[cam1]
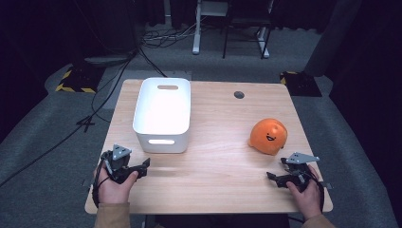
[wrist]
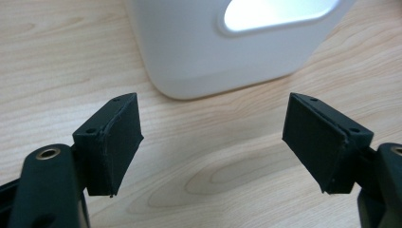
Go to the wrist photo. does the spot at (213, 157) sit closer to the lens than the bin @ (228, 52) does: nope
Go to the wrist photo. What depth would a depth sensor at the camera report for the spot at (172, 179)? 6.5 inches
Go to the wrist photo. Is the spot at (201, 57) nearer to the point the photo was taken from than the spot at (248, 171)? yep
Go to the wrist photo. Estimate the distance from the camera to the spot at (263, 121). 8.0 inches
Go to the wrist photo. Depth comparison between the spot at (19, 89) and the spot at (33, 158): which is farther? the spot at (19, 89)
